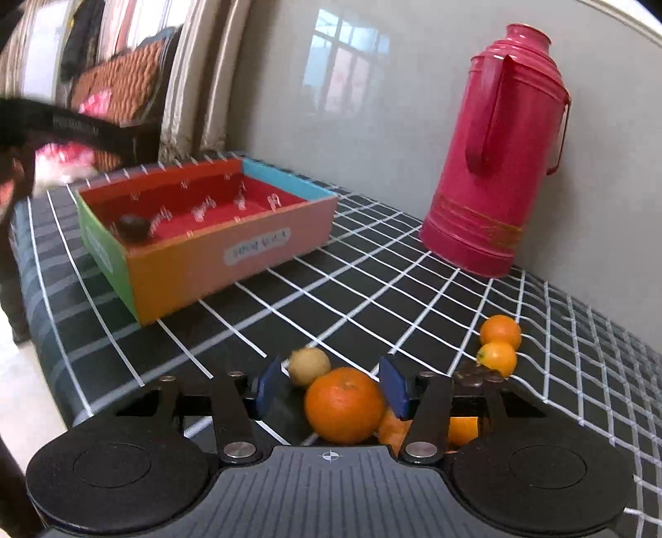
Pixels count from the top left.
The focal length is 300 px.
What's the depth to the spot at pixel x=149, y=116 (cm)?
The spot at pixel x=149, y=116 sits about 67.9 centimetres away.
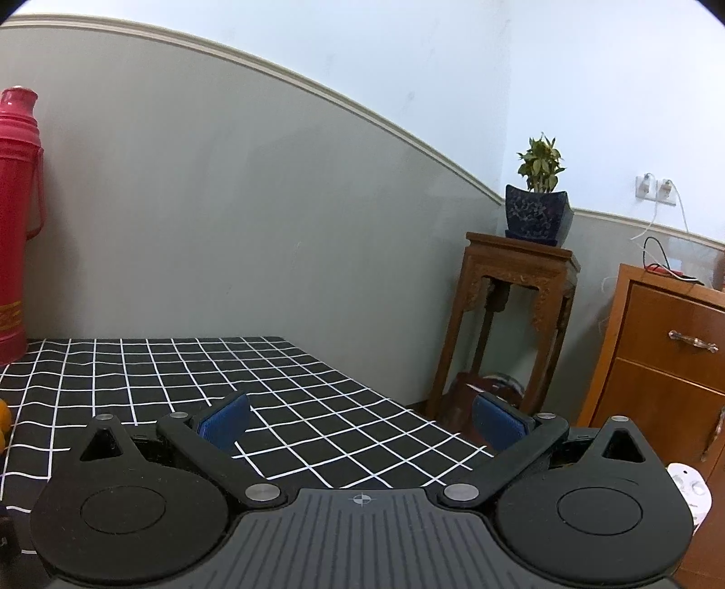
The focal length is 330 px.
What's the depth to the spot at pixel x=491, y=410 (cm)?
The spot at pixel x=491, y=410 sits about 11.1 centimetres away.
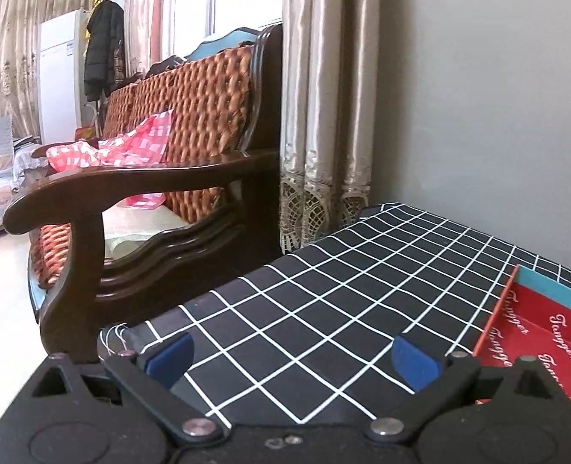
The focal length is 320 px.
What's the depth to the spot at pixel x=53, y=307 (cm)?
The spot at pixel x=53, y=307 sits about 46.4 centimetres away.
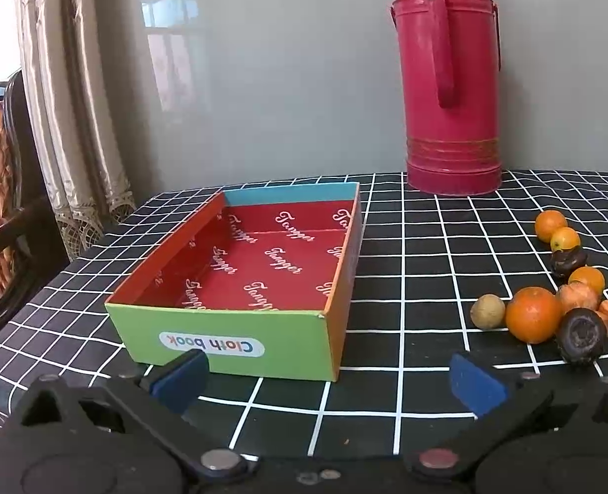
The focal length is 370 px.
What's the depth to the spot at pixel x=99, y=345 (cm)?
The spot at pixel x=99, y=345 sits about 29.0 centimetres away.
